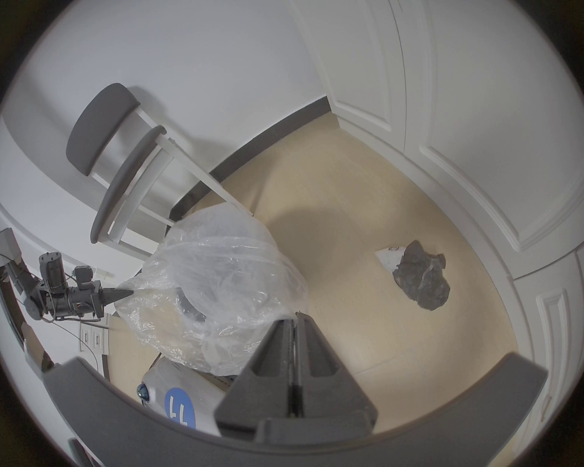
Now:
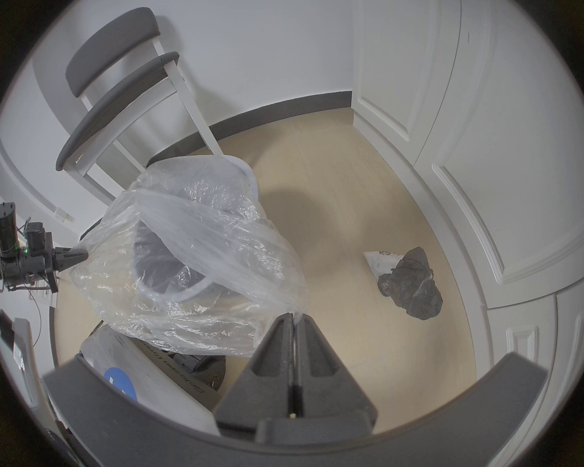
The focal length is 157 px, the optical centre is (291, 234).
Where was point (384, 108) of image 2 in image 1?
[359, 105]
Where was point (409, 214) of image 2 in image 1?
[413, 201]
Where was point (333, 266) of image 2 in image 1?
[348, 272]
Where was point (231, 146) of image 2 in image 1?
[236, 181]
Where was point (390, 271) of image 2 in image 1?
[396, 267]
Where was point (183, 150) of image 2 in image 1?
[197, 195]
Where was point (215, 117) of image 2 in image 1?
[216, 160]
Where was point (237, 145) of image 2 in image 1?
[242, 179]
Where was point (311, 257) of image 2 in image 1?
[328, 268]
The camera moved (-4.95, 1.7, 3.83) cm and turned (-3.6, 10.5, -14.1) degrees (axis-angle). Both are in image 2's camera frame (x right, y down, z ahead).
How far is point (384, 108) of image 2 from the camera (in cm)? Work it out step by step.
Match in image 1: (359, 105)
Lens distortion: too large to triangulate
Depth by eye ~ 35.3 cm
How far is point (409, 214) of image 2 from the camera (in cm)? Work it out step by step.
Match in image 1: (413, 201)
Lens distortion: too large to triangulate
Depth by eye ~ 38.4 cm
